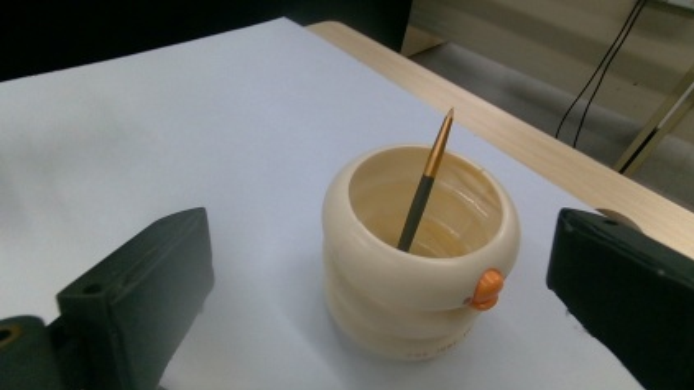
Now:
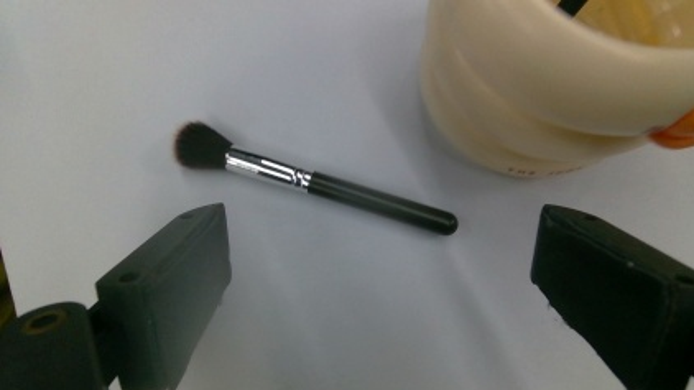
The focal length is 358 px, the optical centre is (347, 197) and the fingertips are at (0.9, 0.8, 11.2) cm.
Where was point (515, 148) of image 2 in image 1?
[404, 334]
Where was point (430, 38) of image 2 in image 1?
[327, 270]
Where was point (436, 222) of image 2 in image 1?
out of view
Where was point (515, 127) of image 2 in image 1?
[397, 318]
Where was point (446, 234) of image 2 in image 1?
out of view
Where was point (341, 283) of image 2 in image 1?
out of view
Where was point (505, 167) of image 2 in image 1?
[404, 354]
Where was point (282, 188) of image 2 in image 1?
out of view
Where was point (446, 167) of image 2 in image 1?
[360, 365]
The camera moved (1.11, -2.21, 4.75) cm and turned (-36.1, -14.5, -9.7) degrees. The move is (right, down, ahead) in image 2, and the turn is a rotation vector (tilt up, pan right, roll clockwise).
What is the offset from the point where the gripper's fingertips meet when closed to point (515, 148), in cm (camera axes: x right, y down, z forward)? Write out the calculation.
Match in image 1: (404, 334)
Lens distortion: small
Without the rotation = (404, 334) rotated by (36.1, 14.5, 9.7) degrees = (495, 117)
Disparity in y = 117 - 148 = -31 px
Pixels from centre = 117 - 197 = -80 px
Depth = (focal length * move down - pixels from centre * move ahead) / disparity = (358 * (-2.21) - (-80) * 4.75) / (-31) = (-791.18 - (-380)) / (-31) = -411.18 / (-31) = 13.3 cm
Right of the camera = (x - centre x) * depth / focal length = (515 - 347) * 13.3 / 358 = 6.2 cm
Down from the camera = (y - centre y) * depth / focal length = (148 - 197) * 13.3 / 358 = -1.8 cm
Offset = (right, down, depth) - fingertips = (6.2, -1.8, 13.3) - (0.9, 0.8, 11.2) = (5.3, -2.6, 2.1) cm
Between the fingers? no
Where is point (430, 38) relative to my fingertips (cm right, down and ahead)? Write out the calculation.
Match in image 1: (327, 270)
Lens distortion: small
Without the rotation = (327, 270) rotated by (36.1, 14.5, 9.7) degrees = (431, 36)
Disparity in y = 36 - 38 = -2 px, too small to triangulate
Depth by eye ~ 14.4 cm
Right of the camera = (x - centre x) * depth / focal length = (430 - 347) * 14.4 / 358 = 3.3 cm
Down from the camera = (y - centre y) * depth / focal length = (38 - 197) * 14.4 / 358 = -6.4 cm
Offset = (right, down, depth) - fingertips = (3.3, -6.4, 14.4) - (0.9, 0.8, 11.2) = (2.4, -7.2, 3.2) cm
Between the fingers? no
